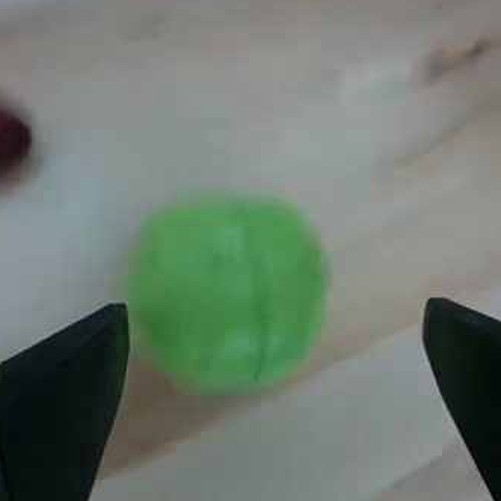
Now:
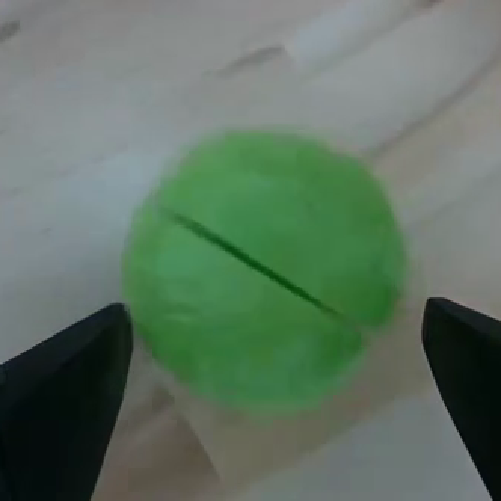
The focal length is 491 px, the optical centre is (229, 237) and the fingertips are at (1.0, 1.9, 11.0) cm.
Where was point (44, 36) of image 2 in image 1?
[174, 35]
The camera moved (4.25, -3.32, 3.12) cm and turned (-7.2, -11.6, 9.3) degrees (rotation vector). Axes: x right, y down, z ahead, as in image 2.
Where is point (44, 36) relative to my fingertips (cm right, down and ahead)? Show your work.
Same point in image 1: (174, 35)
Lens distortion: small
Without the rotation = (174, 35) rotated by (7.2, 11.6, -9.3) degrees = (234, -35)
Parallax in x = 234 - 44 = 190 px
Pixels from centre = 234 - 229 = 5 px
Depth = (focal length × move right - pixels from centre × move ahead) / parallax = (491 × 4.25 - 5 × 3.12) / 190 = (2086.75 - 15.6) / 190 = 2071.15 / 190 = 10.9 cm
Right of the camera = (x - centre x) × depth / focal length = (44 - 229) × 10.9 / 491 = -4.1 cm
Down from the camera = (y - centre y) × depth / focal length = (36 - 237) × 10.9 / 491 = -4.5 cm
Offset = (right, down, depth) - fingertips = (-4.1, -4.5, 10.9) - (1.0, 1.9, 11.0) = (-5.1, -6.4, -0.1) cm
Would the fingertips close on that exact spot? no
